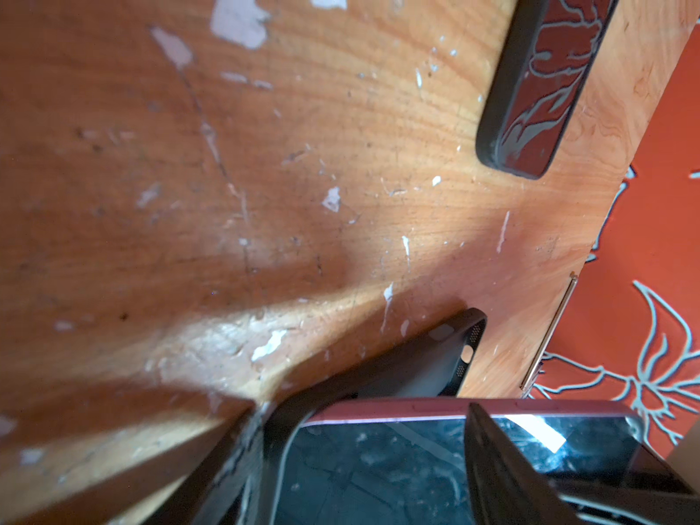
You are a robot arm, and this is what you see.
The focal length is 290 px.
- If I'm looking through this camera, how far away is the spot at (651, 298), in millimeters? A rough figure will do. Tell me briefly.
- Roughly 462 millimetres from the viewpoint.
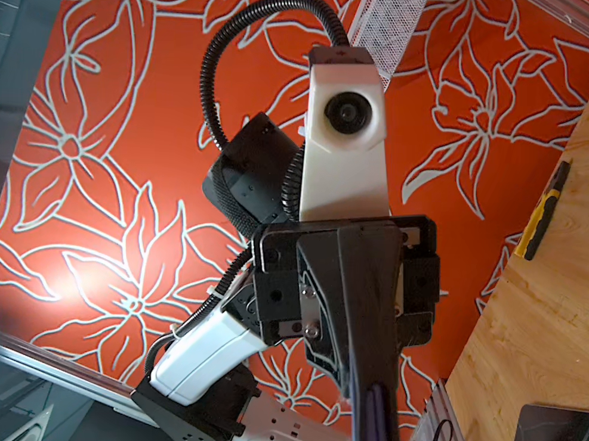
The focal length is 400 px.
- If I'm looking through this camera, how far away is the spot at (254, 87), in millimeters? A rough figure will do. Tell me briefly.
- Roughly 806 millimetres from the viewpoint.
